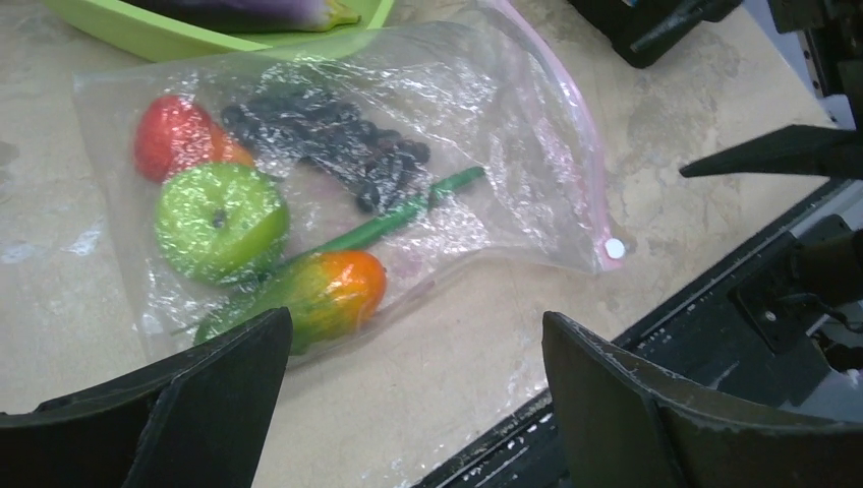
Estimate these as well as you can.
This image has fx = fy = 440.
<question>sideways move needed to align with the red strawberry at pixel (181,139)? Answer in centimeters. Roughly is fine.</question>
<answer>left 15 centimeters</answer>
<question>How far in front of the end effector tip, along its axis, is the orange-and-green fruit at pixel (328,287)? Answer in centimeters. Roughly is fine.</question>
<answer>8 centimeters</answer>
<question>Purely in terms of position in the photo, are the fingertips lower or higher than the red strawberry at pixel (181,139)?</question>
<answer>lower</answer>
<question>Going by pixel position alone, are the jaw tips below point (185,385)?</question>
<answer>no</answer>
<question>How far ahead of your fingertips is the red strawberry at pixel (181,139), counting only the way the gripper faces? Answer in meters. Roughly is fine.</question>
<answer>0.15 meters</answer>
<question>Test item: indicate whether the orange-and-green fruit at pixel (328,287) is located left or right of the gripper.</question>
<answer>left</answer>
